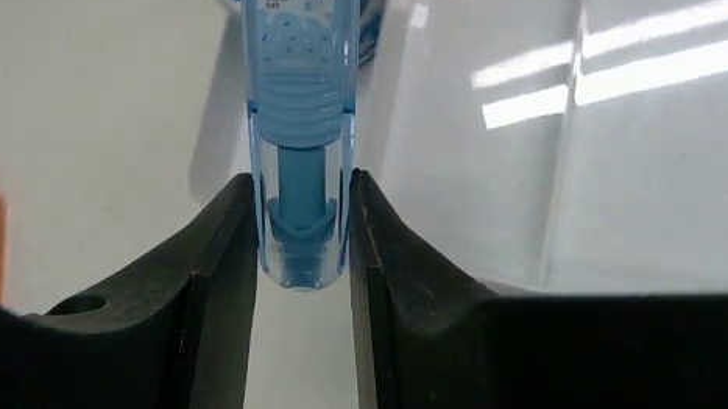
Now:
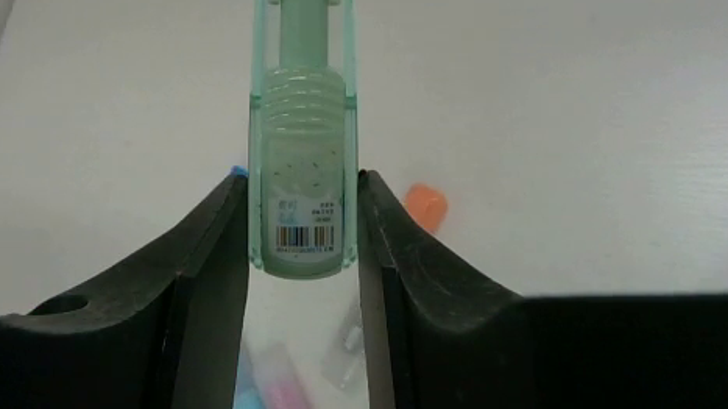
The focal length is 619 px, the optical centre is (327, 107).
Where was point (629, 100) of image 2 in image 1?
[128, 36]
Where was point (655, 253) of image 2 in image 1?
[161, 151]
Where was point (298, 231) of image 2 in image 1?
moved
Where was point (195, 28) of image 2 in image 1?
out of view
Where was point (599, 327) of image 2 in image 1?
on the gripper
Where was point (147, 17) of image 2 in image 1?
out of view
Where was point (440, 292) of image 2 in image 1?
on the gripper
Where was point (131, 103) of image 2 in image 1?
out of view
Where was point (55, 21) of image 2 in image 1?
out of view
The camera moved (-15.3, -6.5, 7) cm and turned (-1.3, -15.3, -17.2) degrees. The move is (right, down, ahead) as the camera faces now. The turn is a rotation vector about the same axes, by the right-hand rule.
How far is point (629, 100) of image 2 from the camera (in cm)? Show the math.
In image 1: (128, 36)
Lens distortion: small
With the camera's turn undone = (128, 36) rotated by (1.3, 15.3, 17.2) degrees = (327, -4)
Shift in x = 327 - 629 = -302 px
Pixels from centre = 327 - 327 = 0 px
Depth = (focal length * move right - pixels from centre * move ahead) / shift = (619 * (-15.3) - 0 * 7) / (-302) = (-9470.7 - 0) / (-302) = -9470.7 / (-302) = 31.4 cm
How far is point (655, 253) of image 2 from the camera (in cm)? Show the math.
In image 1: (161, 151)
Lens distortion: small
With the camera's turn undone = (161, 151) rotated by (1.3, 15.3, 17.2) degrees = (325, 111)
Shift in x = 325 - 655 = -330 px
Pixels from centre = 325 - 327 = -2 px
Depth = (focal length * move right - pixels from centre * move ahead) / shift = (619 * (-15.3) - (-2) * 7) / (-330) = (-9470.7 - (-14)) / (-330) = -9456.7 / (-330) = 28.7 cm
